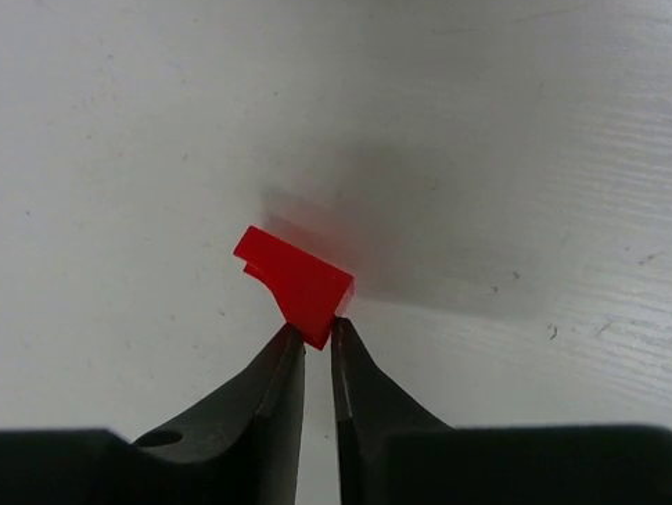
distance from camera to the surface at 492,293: 14.5 cm.
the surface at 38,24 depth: 16.1 cm.
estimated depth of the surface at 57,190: 18.7 cm.
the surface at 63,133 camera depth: 17.5 cm.
